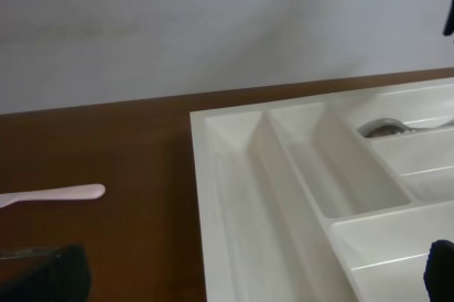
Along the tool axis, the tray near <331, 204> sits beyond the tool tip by 22 centimeters.
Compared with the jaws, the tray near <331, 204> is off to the right.
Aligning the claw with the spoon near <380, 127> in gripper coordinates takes 16 centimeters to the right and 12 centimeters down.
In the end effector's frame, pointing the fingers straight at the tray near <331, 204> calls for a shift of 7 centimeters to the right and 15 centimeters down.
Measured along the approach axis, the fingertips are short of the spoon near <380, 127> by 35 centimeters.
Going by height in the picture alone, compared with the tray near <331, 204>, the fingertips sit lower.
